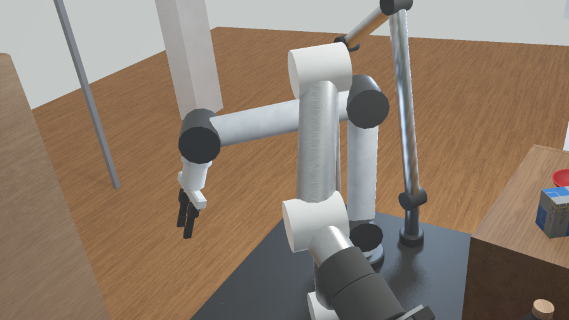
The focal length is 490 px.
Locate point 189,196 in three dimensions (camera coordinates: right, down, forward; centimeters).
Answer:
(-23.5, 9.1, 121.7)

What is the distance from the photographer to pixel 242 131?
3.716 ft

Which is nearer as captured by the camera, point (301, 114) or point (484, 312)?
point (301, 114)

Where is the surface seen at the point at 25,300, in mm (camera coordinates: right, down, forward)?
(-658, 357, 1244)

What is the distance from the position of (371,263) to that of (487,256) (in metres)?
0.43

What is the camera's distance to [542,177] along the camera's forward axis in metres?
1.09

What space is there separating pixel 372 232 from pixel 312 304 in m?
0.29

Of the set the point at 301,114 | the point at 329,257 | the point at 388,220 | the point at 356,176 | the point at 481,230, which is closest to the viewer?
the point at 329,257

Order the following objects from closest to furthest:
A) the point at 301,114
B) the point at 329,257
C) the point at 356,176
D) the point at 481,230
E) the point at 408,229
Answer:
1. the point at 329,257
2. the point at 301,114
3. the point at 481,230
4. the point at 356,176
5. the point at 408,229

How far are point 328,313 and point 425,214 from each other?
1.77 metres

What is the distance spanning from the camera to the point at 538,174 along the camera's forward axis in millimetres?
1097

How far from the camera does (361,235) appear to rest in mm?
1288

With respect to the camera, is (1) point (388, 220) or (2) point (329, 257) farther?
(1) point (388, 220)

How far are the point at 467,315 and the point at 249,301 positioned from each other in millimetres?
545

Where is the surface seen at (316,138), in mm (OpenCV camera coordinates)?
(49, -32, 749)

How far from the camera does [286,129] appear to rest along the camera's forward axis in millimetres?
1142

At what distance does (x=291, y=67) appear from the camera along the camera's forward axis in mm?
797

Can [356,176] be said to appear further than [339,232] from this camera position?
Yes

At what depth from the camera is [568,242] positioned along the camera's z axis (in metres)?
0.90

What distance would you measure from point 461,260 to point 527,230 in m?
0.43

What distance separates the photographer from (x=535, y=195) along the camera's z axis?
103.3 centimetres

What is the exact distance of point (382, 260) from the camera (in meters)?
1.35

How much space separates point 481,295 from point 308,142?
522mm
